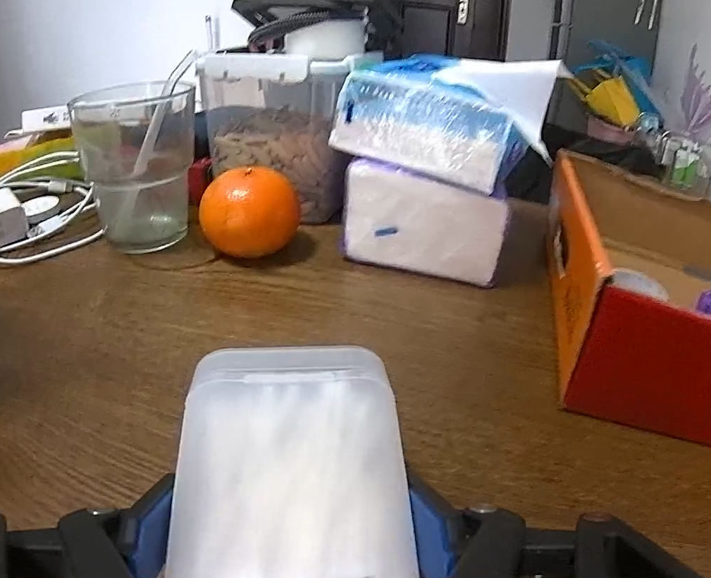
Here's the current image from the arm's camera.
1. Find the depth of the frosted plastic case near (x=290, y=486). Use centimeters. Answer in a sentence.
The depth of the frosted plastic case near (x=290, y=486) is 11.2 centimeters.
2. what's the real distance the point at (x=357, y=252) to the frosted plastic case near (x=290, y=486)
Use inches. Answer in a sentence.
A straight line from the point at (x=357, y=252) to the frosted plastic case near (x=290, y=486) would be 9.2 inches long.
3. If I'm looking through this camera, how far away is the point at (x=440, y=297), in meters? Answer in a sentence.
The z-distance from the camera to the point at (x=440, y=297) is 0.314 meters.
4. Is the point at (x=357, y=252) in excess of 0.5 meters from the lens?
No.
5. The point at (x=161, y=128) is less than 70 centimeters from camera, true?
Yes.
